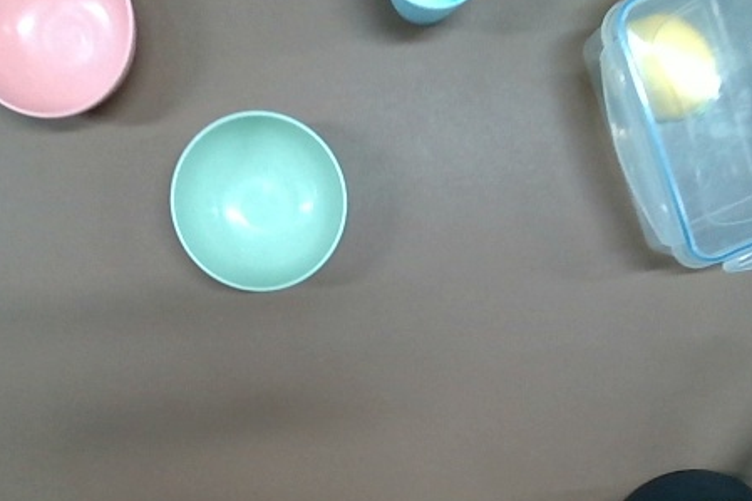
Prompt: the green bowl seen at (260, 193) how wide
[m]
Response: 0.134 metres

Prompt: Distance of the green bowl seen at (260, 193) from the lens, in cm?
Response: 53.1 centimetres

